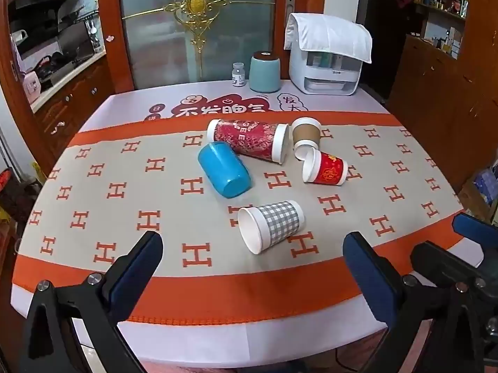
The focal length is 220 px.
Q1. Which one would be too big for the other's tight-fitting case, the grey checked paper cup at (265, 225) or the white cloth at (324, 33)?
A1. the white cloth

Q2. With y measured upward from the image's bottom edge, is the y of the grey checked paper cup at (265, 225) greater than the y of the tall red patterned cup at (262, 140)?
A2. no

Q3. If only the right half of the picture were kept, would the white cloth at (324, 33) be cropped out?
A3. no

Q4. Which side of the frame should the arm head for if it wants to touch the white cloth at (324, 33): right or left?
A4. right

